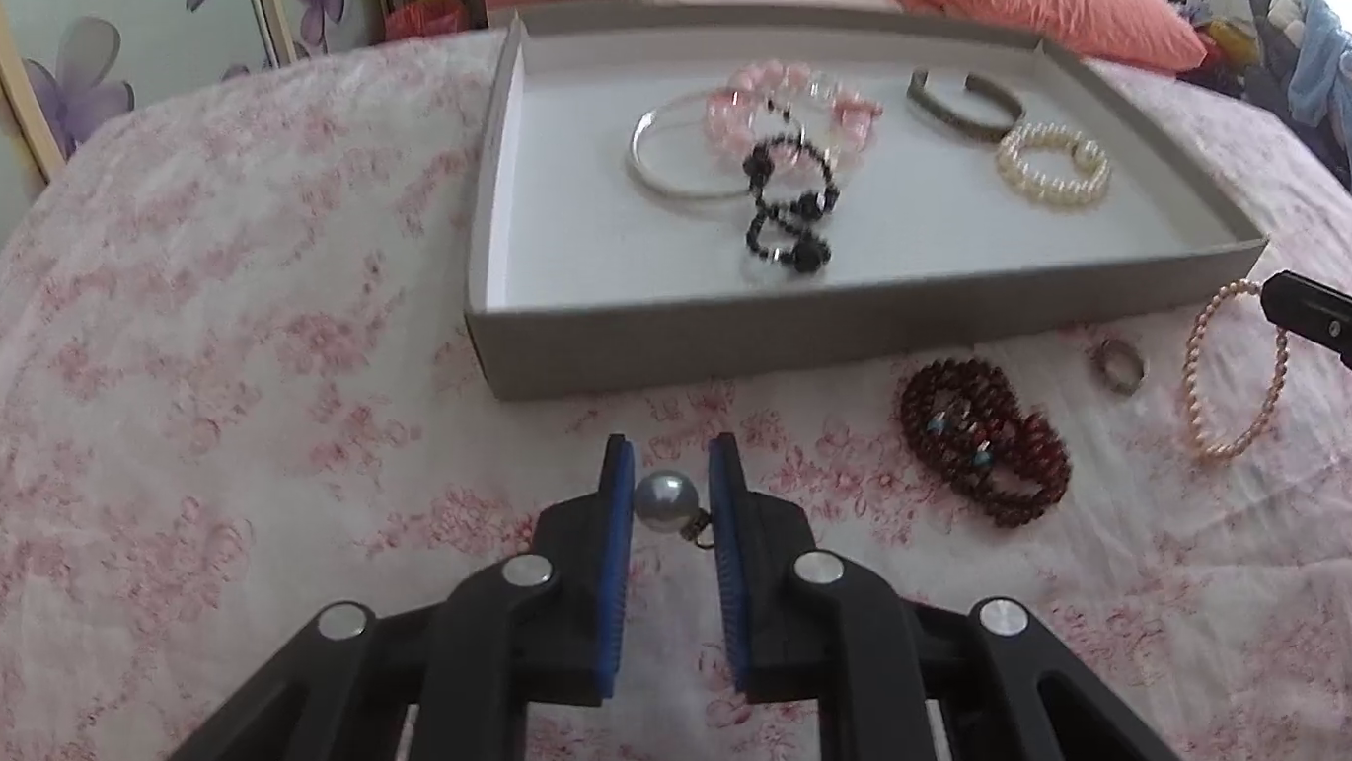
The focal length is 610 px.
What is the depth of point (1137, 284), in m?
0.17
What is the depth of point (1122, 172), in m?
0.26
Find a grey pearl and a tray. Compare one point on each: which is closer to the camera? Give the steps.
Grey pearl: at (665, 501), depth ≈ 11.4 cm
Tray: at (600, 283), depth ≈ 18.9 cm
Depths: 11.4 < 18.9
Answer: grey pearl
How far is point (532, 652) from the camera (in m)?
0.06
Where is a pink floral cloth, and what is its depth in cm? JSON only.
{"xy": [210, 409], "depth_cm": 15.1}
